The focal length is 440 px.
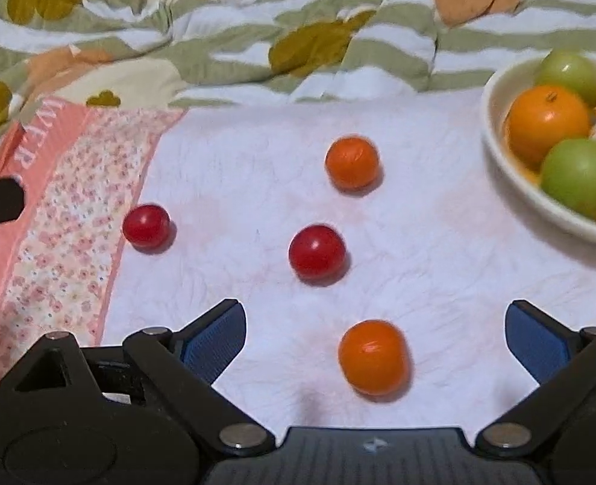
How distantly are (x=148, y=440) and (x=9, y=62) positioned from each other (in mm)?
1141

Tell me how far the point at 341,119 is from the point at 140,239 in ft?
0.59

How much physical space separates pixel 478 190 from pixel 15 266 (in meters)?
0.36

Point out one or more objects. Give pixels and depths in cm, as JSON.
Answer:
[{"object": "white towel", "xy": [445, 262], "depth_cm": 25.9}, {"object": "striped quilt", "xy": [246, 27], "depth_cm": 77.5}]

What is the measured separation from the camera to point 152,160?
355mm

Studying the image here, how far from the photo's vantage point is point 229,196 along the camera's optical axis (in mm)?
318

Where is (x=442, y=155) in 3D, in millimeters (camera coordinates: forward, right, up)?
(306, 103, 62)

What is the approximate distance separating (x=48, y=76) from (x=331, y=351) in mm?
866

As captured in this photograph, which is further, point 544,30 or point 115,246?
point 544,30

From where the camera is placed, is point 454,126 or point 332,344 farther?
point 454,126

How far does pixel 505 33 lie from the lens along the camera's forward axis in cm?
70.2

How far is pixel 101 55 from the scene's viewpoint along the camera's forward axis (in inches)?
31.92

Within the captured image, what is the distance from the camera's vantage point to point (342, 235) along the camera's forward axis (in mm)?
283

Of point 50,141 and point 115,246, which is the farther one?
point 50,141

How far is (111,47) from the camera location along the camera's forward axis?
2.689ft

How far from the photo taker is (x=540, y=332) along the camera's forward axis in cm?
10.2

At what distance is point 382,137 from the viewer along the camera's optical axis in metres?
0.33

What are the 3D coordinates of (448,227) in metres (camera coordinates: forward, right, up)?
(0.272, 0.094, 0.009)
